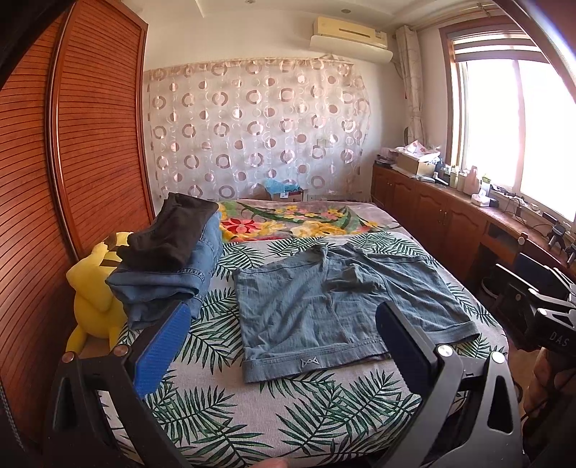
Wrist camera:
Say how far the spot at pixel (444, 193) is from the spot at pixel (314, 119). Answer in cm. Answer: roughly 136.2 centimeters
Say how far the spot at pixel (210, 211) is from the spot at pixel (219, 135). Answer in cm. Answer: roughly 179.9 centimeters
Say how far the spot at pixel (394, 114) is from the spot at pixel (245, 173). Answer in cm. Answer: roughly 177.7 centimeters
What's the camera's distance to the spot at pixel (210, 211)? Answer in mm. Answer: Depth: 440 millimeters.
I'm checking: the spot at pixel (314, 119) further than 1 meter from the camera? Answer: Yes
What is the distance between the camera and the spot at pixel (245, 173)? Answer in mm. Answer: Looks like 2099 millimeters.
